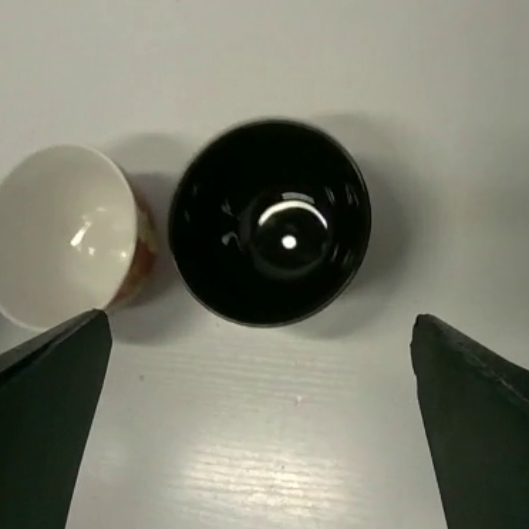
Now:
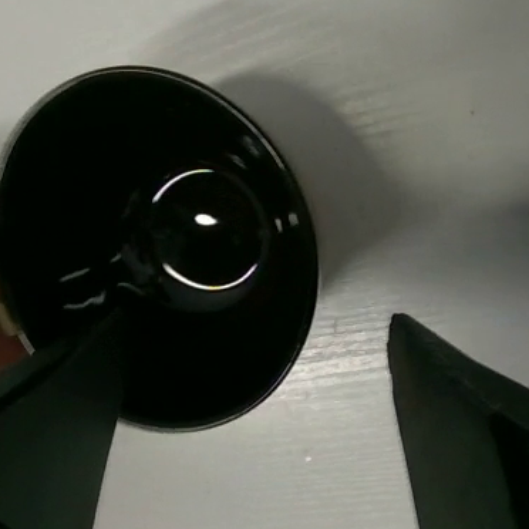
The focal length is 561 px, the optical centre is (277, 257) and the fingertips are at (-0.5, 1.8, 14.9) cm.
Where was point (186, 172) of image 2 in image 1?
[292, 199]
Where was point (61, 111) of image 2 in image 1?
[244, 134]
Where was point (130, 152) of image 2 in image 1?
[271, 169]
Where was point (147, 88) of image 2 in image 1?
[298, 136]
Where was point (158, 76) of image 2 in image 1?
[313, 131]
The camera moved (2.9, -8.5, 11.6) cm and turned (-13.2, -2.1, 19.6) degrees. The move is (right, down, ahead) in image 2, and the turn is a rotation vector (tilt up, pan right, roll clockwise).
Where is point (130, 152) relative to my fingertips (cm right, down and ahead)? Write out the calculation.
Same point in image 1: (271, 169)
Lens distortion: small
Without the rotation = (271, 169) rotated by (13.2, 2.1, -19.6) degrees = (238, 36)
Disparity in y = 36 − 152 = -116 px
Pixels from centre = 36 − 257 = -221 px
Depth = (focal length × move down − pixels from centre × move ahead) / disparity = (561 × (-8.5) − (-221) × 11.6) / (-116) = (-4768.5 − (-2563.6)) / (-116) = -2204.9 / (-116) = 19.0 cm
Right of the camera = (x − centre x) × depth / focal length = (130 − 277) × 19.0 / 561 = -5.0 cm
Down from the camera = (y − centre y) × depth / focal length = (152 − 257) × 19.0 / 561 = -3.6 cm
Offset = (right, down, depth) − fingertips = (-5.0, -3.6, 19.0) − (-0.5, 1.8, 14.9) = (-4.5, -5.4, 4.1) cm
Between the fingers? no
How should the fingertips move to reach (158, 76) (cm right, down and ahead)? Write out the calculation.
Same point in image 1: (313, 131)
Lens distortion: small
Without the rotation = (313, 131) rotated by (13.2, 2.1, -19.6) degrees = (266, -22)
Disparity in x = 266 − 158 = 108 px
Pixels from centre = 266 − 277 = -11 px
Depth = (focal length × move right − pixels from centre × move ahead) / disparity = (561 × 2.9 − (-11) × 11.6) / 108 = (1626.9 − (-127.6)) / 108 = 1754.5 / 108 = 16.2 cm
Right of the camera = (x − centre x) × depth / focal length = (158 − 277) × 16.2 / 561 = -3.4 cm
Down from the camera = (y − centre y) × depth / focal length = (76 − 257) × 16.2 / 561 = -5.2 cm
Offset = (right, down, depth) − fingertips = (-3.4, -5.2, 16.2) − (-0.5, 1.8, 14.9) = (-2.9, -7.0, 1.3) cm
Between the fingers? no
